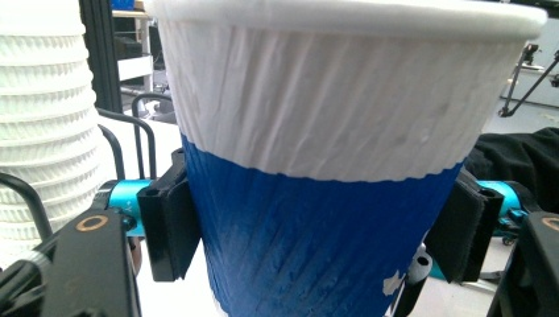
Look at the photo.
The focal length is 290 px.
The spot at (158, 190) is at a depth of 76 mm.
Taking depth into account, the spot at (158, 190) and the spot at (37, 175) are 150 mm apart.
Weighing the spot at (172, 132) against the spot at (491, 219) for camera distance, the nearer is the spot at (491, 219).
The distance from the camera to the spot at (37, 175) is 173 mm.
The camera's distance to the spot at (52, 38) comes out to 155 mm.
